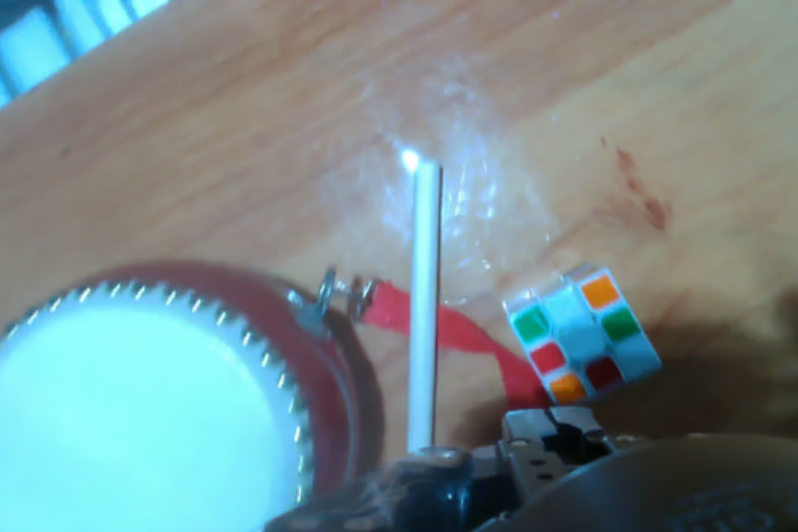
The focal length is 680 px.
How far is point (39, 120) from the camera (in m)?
0.41
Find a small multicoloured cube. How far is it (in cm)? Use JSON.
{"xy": [586, 344], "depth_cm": 33.1}
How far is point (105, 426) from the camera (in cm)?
29.0
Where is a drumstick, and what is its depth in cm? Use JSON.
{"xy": [423, 359], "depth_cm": 39.4}
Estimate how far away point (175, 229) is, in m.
0.40
